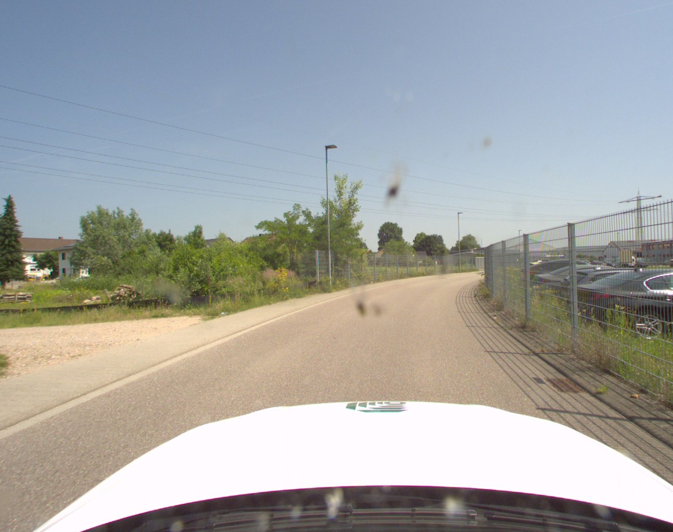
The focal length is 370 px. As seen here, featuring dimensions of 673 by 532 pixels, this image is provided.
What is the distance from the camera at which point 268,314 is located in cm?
1112

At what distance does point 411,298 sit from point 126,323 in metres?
9.99

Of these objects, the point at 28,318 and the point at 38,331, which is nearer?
the point at 38,331

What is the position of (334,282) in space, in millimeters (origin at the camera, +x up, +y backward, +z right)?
(-892, -20340, -53)

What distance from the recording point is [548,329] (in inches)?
259

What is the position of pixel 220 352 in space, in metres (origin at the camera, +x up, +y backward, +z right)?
(-1.49, -6.66, -1.98)

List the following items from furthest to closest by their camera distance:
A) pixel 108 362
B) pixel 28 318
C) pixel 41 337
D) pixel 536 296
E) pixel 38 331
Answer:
pixel 28 318 → pixel 38 331 → pixel 41 337 → pixel 536 296 → pixel 108 362

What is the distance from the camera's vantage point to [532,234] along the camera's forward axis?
7.46 m

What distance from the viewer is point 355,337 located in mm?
7496

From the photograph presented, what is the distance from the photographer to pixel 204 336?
794 cm

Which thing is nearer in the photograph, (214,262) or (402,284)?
(214,262)

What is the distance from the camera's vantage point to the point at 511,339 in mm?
6886

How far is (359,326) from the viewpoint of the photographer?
883cm

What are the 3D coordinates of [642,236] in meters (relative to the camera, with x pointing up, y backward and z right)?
(0.32, -3.78, 3.42)

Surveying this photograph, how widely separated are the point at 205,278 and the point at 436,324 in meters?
7.97

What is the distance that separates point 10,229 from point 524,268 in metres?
69.1

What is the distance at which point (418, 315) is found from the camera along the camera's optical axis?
33.8 feet

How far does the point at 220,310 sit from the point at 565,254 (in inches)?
376

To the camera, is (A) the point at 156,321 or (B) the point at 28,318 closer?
(A) the point at 156,321

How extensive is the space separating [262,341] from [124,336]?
9.93ft

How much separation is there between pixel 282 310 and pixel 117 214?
37.4 metres

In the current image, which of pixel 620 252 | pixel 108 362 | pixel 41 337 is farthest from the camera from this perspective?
pixel 41 337

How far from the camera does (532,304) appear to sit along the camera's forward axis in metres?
7.56
